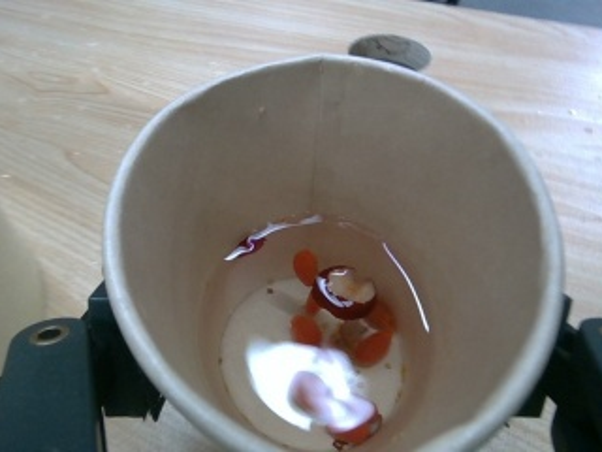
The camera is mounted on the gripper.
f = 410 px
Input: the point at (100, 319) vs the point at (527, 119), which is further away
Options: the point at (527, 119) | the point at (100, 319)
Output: the point at (527, 119)
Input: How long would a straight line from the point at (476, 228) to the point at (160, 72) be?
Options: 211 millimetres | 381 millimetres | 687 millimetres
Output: 211 millimetres
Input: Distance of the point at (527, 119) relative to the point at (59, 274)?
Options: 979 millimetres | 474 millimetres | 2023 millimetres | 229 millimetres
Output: 229 millimetres
